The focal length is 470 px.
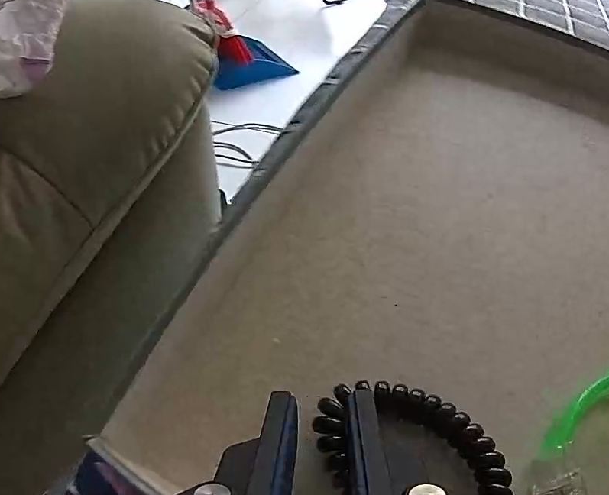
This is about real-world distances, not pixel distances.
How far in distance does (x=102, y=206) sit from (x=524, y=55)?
1.143 feet

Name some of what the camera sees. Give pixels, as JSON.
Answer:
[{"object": "black coiled hair tie", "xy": [446, 429]}]

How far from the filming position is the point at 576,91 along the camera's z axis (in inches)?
9.43

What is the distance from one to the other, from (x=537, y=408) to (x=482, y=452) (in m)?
0.029

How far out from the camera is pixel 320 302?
6.20 inches

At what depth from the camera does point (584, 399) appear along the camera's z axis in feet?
0.407

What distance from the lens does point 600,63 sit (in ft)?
0.745

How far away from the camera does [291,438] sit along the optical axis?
101 mm

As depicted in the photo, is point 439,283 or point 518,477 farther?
point 439,283

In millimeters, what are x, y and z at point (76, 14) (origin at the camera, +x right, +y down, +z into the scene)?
(-243, -252, 417)

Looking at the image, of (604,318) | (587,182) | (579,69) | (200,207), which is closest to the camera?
(604,318)

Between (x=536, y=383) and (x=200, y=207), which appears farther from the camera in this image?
(x=200, y=207)

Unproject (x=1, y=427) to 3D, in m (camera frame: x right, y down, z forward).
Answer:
(-0.289, 0.163, 0.356)

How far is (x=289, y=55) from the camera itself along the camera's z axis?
134.4 centimetres

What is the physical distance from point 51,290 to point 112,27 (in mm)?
261

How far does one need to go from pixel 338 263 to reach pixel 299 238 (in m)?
0.017

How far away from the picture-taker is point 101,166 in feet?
1.241

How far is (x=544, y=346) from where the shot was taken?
0.476ft
